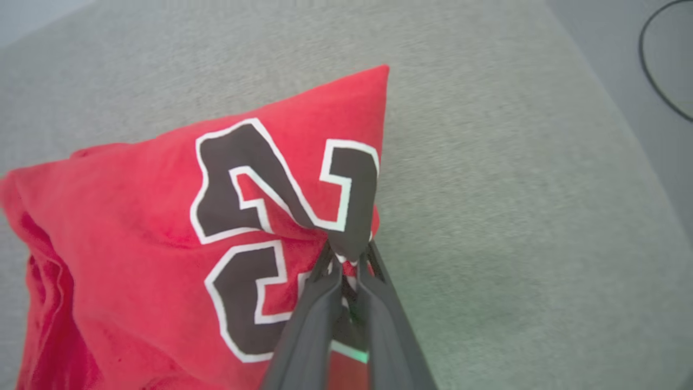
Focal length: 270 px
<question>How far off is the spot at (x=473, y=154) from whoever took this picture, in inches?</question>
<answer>6.5 inches</answer>
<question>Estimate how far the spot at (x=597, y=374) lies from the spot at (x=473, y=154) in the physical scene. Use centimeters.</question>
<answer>12.9 centimeters</answer>
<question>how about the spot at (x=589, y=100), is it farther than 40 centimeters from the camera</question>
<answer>no</answer>
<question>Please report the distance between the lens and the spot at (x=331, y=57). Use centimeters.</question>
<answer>19.7 centimeters</answer>
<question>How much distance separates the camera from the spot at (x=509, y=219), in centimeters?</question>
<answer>15.3 centimeters</answer>
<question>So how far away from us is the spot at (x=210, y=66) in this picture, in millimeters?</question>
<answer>206 millimeters</answer>
